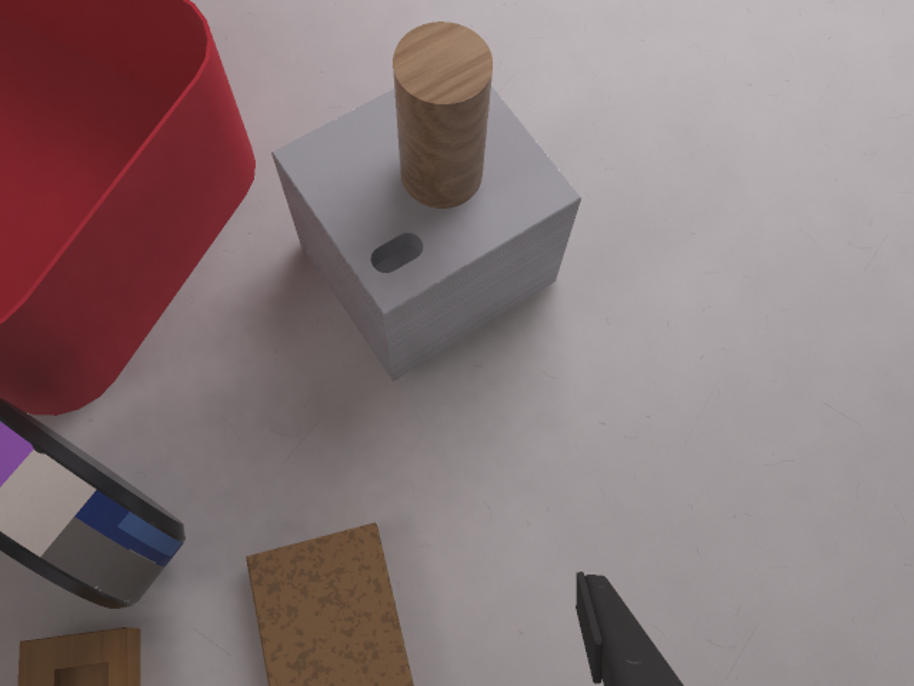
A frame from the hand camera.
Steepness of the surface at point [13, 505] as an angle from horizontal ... 11 degrees
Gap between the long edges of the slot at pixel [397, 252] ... 1.1 centimeters
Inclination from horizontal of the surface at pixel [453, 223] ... 0 degrees
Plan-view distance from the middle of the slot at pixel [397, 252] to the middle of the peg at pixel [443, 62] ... 3.7 centimeters
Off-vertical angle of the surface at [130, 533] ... 33 degrees
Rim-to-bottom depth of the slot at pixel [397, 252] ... 1.2 centimeters
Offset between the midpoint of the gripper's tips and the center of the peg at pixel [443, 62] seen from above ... 16.5 centimeters
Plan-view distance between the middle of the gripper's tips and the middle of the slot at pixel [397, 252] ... 12.9 centimeters
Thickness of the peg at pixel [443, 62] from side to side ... 3.1 centimeters
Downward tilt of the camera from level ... 70 degrees
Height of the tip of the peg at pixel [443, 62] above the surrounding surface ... 6.3 centimeters
